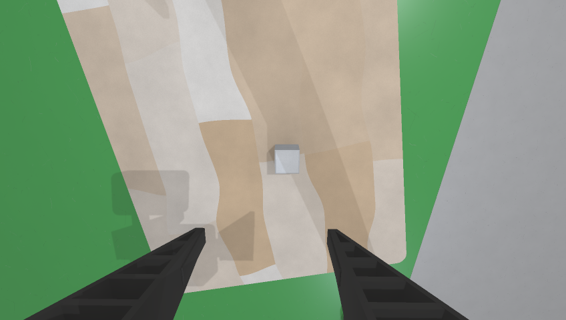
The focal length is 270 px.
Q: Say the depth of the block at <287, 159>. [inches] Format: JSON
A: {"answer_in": 10.6}
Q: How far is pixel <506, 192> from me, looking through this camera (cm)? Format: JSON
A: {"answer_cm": 104.4}
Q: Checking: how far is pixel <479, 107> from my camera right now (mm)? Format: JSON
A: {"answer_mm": 945}
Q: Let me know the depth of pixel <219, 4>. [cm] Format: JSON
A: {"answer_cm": 25.0}
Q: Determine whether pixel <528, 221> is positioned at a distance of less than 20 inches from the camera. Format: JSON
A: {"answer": false}
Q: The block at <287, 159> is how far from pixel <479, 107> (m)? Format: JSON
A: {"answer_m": 0.987}
